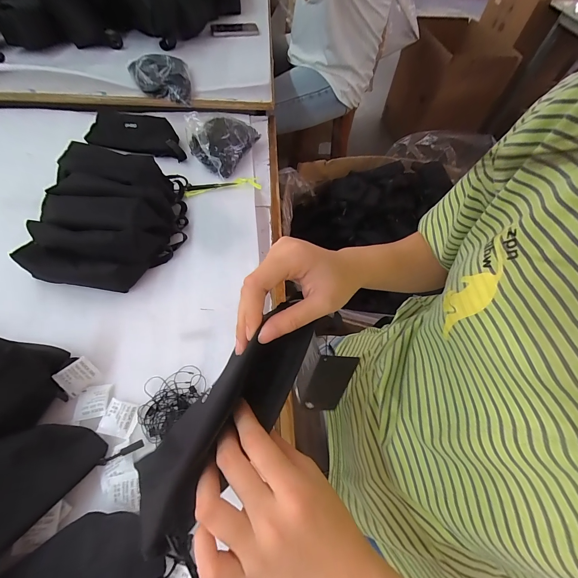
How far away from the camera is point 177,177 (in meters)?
0.57

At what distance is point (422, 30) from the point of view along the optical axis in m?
1.61

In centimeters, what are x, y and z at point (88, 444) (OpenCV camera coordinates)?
(-23.0, 17.8, 33.8)

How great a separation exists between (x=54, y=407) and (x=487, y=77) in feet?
7.48

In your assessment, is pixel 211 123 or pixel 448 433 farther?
pixel 211 123

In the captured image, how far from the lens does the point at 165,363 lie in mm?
403

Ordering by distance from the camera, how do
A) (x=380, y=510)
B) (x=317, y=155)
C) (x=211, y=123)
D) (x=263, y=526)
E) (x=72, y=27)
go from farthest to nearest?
(x=317, y=155) > (x=72, y=27) > (x=211, y=123) > (x=380, y=510) > (x=263, y=526)

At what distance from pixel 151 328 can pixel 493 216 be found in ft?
1.40

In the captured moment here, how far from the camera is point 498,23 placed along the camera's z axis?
5.500ft

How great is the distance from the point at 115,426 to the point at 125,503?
8.3cm

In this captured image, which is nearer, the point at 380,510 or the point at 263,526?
the point at 263,526

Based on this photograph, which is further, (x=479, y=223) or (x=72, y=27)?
(x=72, y=27)

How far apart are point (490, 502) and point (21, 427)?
1.462ft

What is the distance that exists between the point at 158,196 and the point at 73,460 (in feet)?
1.25

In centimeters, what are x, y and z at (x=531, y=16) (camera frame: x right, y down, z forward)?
(127.4, -143.1, 155.0)

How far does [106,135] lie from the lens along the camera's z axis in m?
0.62

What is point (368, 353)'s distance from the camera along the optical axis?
0.40 metres

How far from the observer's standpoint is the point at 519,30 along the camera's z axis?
158.3cm

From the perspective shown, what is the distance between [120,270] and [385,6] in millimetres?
1047

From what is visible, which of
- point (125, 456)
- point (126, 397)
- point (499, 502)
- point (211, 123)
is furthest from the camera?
point (211, 123)

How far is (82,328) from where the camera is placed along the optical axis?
42.9 centimetres

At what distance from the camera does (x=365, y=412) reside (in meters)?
0.34

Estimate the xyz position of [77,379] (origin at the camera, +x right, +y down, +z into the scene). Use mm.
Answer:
(-266, 113, 371)
